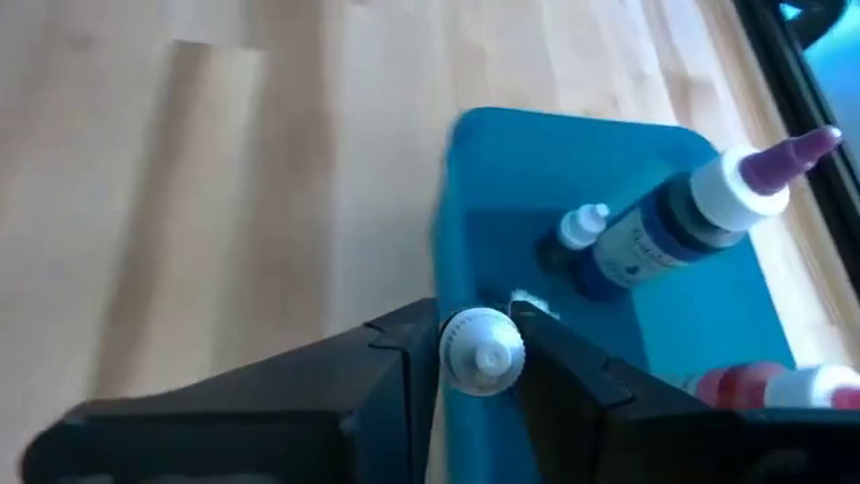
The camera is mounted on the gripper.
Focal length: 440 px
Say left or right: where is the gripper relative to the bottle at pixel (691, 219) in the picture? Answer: left
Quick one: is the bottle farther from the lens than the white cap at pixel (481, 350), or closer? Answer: farther
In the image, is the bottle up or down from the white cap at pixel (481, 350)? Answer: up
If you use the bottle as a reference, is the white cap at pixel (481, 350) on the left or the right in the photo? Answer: left
